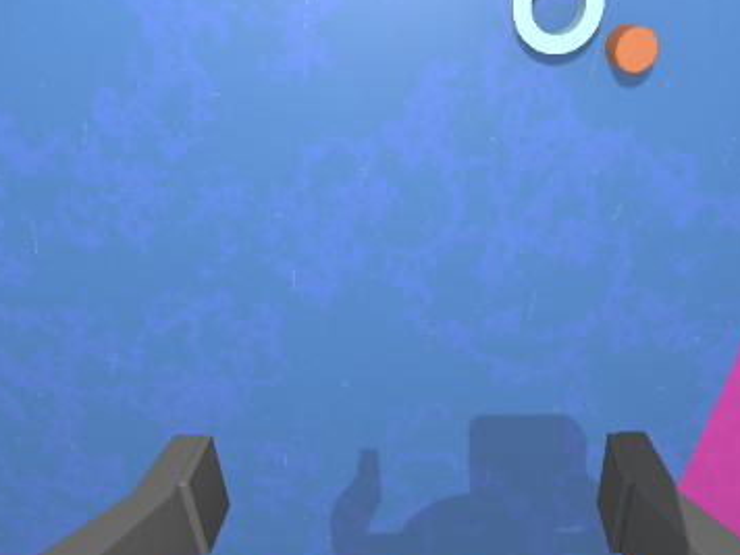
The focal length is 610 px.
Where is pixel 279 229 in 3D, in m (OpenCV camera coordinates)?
(-0.061, -0.032, 0.445)

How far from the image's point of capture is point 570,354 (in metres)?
0.468

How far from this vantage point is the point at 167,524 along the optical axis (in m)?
0.129

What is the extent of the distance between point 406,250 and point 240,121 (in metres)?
0.137

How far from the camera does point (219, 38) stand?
0.396m

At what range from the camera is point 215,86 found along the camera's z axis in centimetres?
40.8

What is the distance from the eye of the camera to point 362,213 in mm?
434

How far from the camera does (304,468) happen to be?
53.9 centimetres

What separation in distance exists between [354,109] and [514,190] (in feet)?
0.388

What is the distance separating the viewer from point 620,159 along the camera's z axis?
401 millimetres

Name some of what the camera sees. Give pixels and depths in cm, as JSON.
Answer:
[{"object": "cylinder", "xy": [630, 48], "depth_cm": 34.7}]

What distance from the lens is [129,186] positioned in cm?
44.1

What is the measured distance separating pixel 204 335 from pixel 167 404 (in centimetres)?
7.7

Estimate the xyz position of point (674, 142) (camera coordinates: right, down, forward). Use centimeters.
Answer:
(20.3, -9.0, 39.2)
